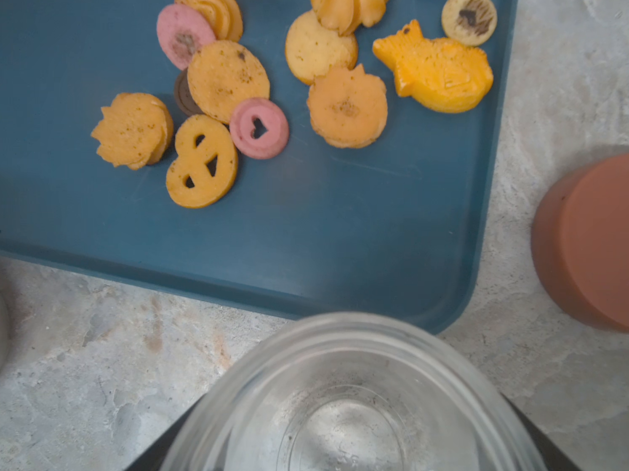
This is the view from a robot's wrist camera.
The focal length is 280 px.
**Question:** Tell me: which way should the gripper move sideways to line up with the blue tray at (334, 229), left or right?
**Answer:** left

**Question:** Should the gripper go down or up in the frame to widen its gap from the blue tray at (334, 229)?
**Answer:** down

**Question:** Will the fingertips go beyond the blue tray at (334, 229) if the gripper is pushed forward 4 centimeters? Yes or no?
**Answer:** no

